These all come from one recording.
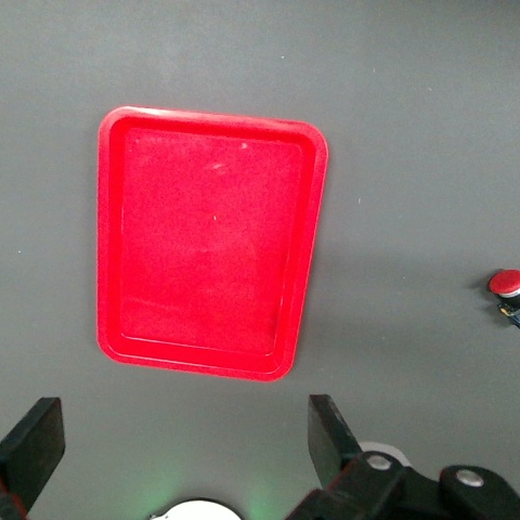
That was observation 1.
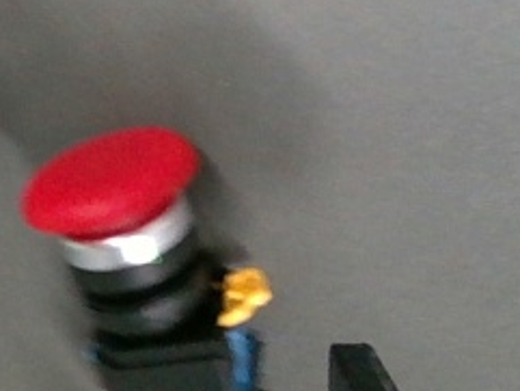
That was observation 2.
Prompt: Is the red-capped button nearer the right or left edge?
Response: left

